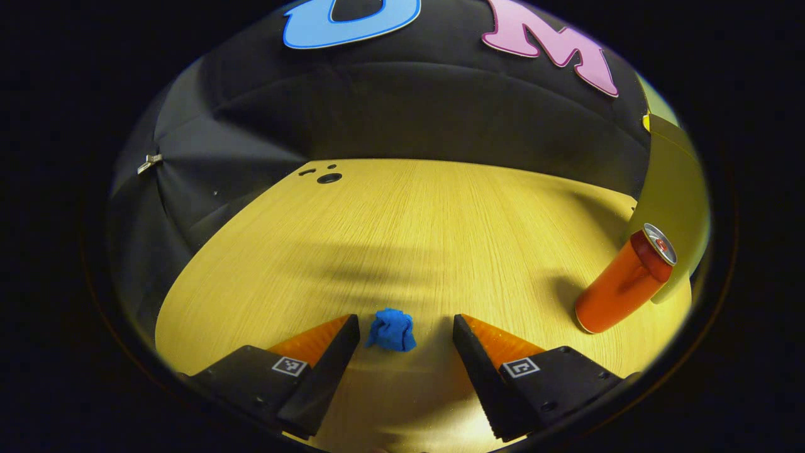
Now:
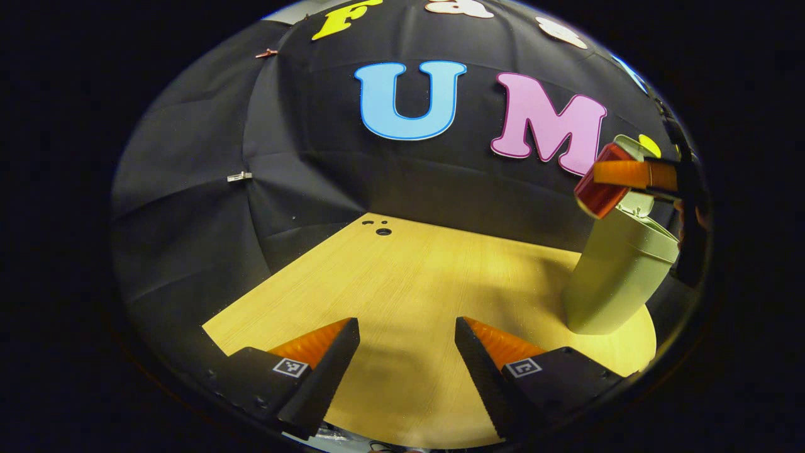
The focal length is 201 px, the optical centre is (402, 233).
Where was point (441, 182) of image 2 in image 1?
[412, 89]
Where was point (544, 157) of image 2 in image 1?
[558, 62]
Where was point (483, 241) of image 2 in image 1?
[491, 175]
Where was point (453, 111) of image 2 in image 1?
[418, 2]
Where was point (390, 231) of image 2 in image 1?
[339, 176]
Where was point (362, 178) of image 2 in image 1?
[290, 112]
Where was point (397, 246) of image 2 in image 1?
[354, 192]
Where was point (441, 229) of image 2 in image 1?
[423, 165]
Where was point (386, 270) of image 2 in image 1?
[338, 248]
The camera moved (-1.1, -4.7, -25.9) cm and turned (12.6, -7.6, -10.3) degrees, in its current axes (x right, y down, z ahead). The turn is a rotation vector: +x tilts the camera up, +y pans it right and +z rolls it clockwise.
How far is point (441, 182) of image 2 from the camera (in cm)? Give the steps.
Same point in image 1: (412, 89)
Lens distortion: too large to triangulate
Depth by eye ≈ 60.1 cm
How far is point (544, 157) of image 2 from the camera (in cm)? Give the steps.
Same point in image 1: (558, 62)
Lens distortion: too large to triangulate
Depth by eye ≈ 42.5 cm
